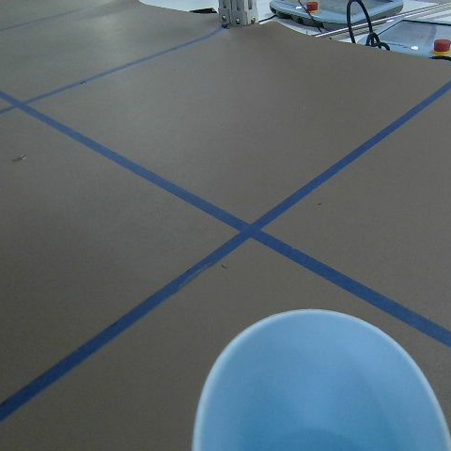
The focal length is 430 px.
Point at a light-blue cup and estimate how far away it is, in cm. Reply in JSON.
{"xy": [309, 380], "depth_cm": 17.3}
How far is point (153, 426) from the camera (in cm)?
21.1
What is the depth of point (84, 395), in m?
0.226
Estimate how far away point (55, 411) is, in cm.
22.0
